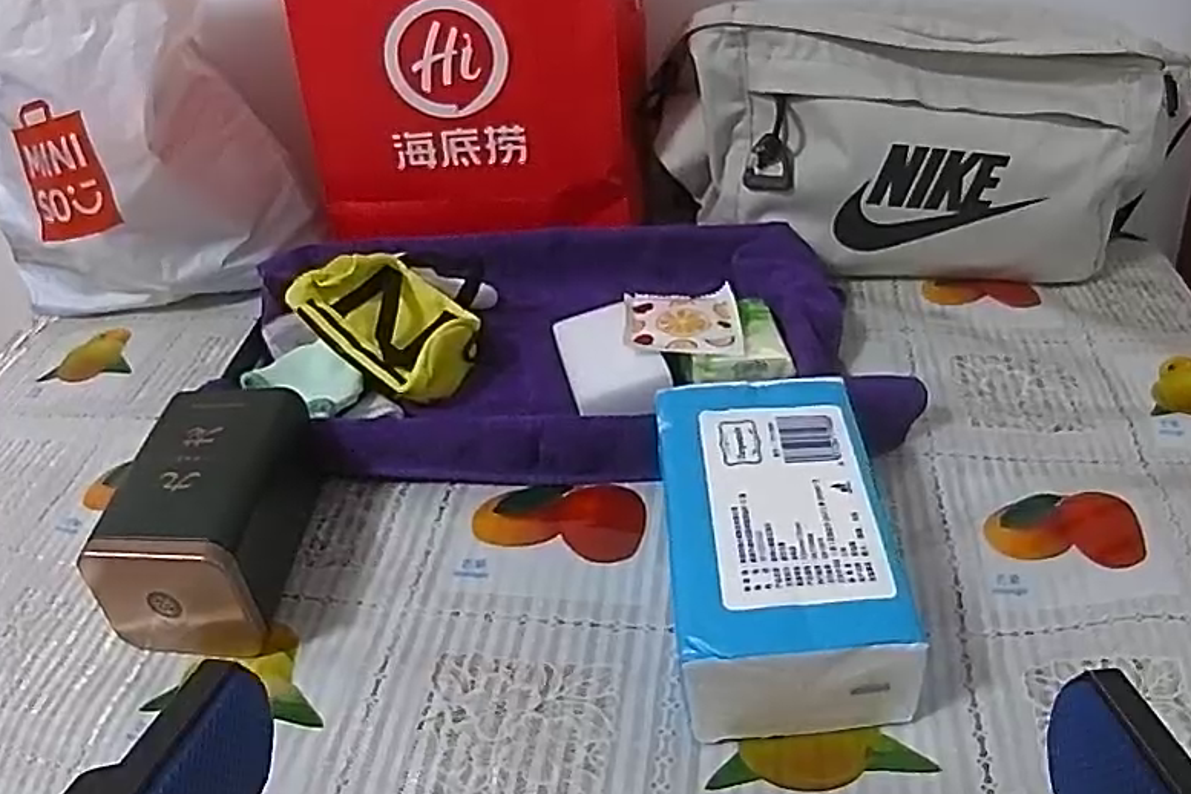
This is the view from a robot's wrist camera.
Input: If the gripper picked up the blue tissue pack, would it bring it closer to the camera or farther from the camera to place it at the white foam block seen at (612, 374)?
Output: Farther
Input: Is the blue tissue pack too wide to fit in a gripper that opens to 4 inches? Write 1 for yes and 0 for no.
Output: 0
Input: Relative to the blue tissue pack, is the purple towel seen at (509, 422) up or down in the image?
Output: Up
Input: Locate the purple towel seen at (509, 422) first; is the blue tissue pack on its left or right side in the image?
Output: Right
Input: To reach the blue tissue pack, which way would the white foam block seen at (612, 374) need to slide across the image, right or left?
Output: Right
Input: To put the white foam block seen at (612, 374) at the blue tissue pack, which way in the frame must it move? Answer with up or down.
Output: Down
